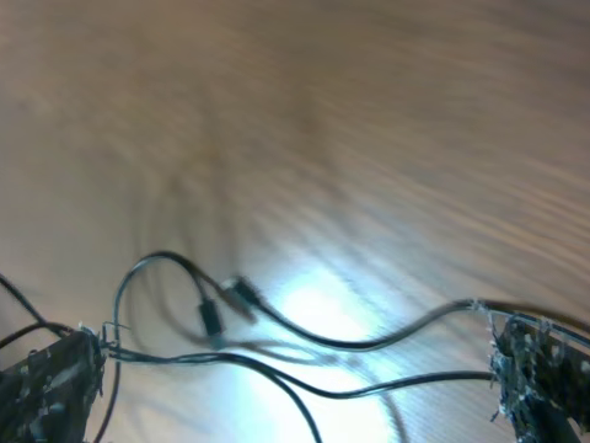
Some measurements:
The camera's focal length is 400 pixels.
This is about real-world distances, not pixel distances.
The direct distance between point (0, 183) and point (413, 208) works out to 0.45 m.
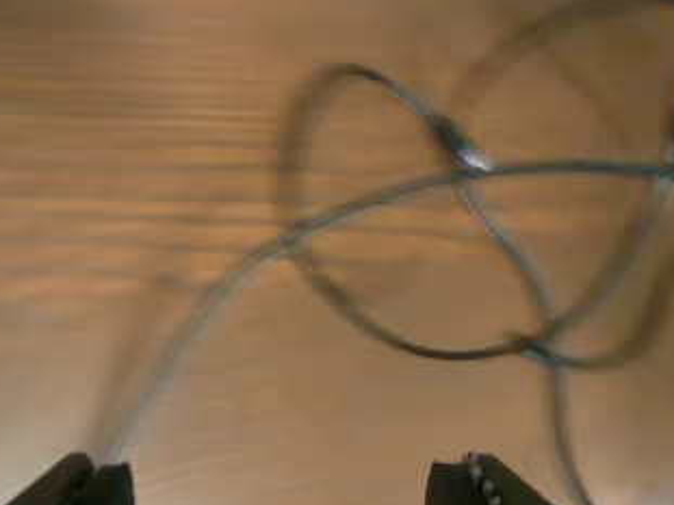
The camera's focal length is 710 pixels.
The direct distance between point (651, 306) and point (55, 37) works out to 0.43 m.
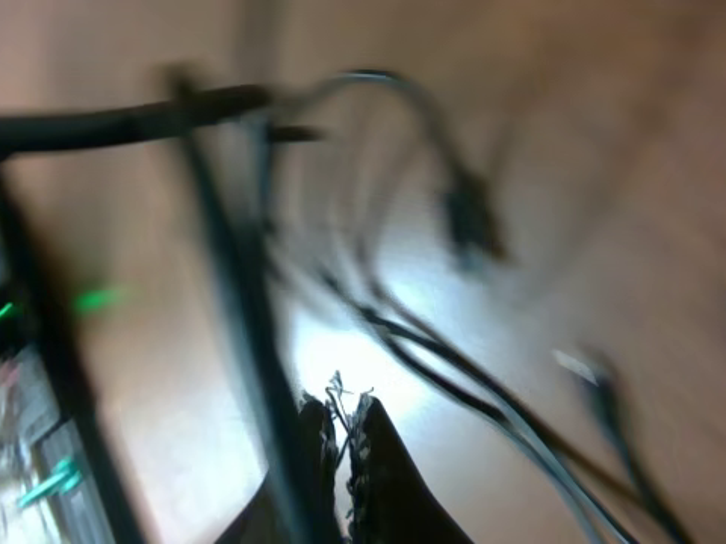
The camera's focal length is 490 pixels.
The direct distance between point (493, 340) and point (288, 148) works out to 0.15 m.
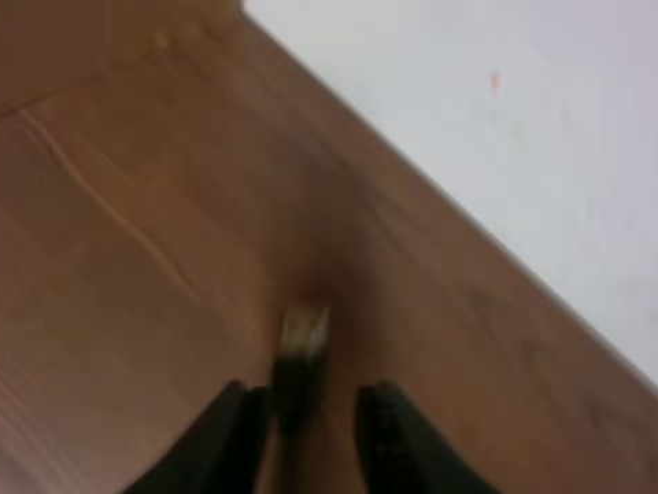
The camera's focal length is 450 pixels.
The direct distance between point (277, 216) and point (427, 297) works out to 0.20 m.
